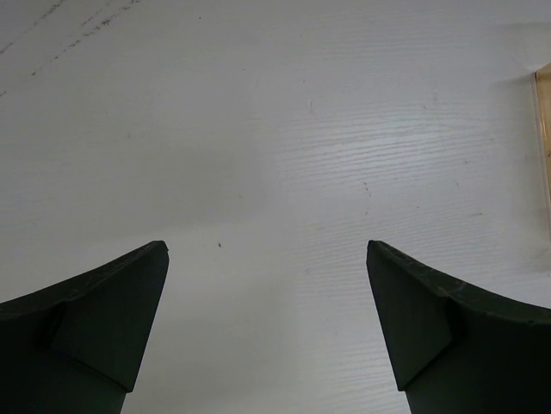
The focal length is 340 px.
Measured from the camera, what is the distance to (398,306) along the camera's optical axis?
112 millimetres

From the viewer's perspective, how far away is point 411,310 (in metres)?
0.10

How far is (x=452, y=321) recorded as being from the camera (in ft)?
0.25

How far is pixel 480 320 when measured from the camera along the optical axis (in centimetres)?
6.6

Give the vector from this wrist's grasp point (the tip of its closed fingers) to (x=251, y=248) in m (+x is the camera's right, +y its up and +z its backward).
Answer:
(-0.014, -0.012, -0.112)

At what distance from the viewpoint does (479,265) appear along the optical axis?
0.28 m

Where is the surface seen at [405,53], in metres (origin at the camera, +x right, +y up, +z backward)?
(0.106, 0.132, -0.280)

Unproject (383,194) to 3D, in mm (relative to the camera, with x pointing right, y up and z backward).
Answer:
(85, 14, -272)

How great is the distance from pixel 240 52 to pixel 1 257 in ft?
0.78

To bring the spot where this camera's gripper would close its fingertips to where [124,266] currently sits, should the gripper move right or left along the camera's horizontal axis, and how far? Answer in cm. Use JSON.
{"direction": "left", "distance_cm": 4.5}

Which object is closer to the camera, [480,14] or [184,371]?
[184,371]

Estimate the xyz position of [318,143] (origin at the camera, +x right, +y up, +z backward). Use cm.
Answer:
(3.2, 5.4, -27.0)

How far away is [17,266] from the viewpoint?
0.809 ft

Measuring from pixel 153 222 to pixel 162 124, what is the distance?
0.250ft

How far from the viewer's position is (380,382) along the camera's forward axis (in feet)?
0.87

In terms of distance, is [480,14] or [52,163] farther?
[480,14]

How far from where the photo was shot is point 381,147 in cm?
27.4

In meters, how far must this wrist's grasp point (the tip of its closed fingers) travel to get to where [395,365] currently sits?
0.07

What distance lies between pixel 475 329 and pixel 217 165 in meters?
0.22

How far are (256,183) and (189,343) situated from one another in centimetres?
13.2

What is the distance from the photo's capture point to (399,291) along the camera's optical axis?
11.1 centimetres

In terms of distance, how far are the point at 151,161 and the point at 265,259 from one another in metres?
0.12

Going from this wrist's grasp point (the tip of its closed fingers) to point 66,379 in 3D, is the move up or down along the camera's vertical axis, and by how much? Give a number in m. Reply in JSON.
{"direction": "down", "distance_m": 0.024}

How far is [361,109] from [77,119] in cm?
22.2

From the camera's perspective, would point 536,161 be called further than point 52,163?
Yes
